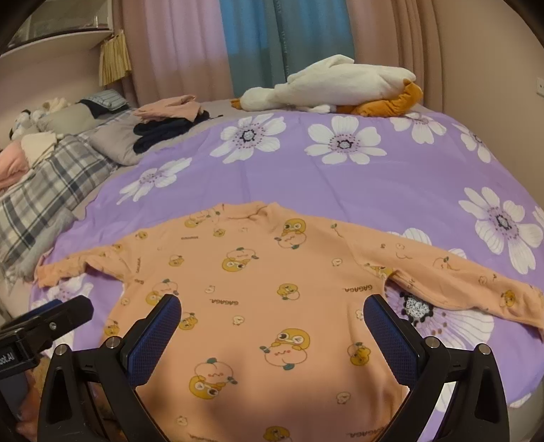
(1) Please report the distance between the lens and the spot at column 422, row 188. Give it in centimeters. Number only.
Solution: 36.8
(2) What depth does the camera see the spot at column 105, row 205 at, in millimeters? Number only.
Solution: 524
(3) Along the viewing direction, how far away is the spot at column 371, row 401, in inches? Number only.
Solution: 4.8
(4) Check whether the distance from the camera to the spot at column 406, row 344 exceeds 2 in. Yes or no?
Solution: yes
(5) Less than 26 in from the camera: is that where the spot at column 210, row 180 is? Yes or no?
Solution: yes
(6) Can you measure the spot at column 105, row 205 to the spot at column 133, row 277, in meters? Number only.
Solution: 0.413
